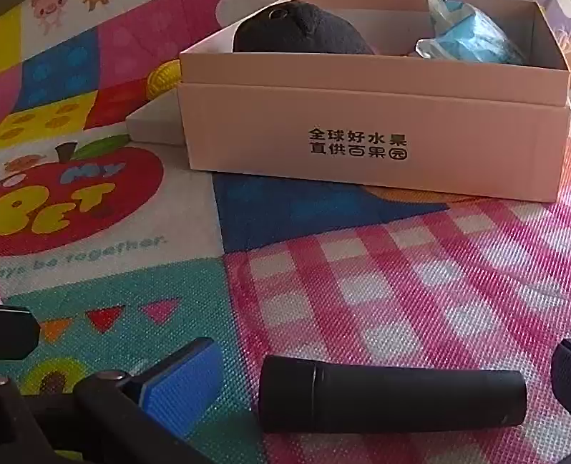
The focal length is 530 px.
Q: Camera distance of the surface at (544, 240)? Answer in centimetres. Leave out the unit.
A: 21.4
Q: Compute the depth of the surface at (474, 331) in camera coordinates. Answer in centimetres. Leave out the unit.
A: 17.5
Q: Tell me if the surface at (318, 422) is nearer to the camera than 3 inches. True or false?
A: False.
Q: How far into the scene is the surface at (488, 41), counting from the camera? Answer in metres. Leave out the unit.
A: 0.299
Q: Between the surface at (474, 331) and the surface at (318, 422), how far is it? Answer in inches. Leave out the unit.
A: 2.7
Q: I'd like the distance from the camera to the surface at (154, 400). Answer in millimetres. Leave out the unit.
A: 99
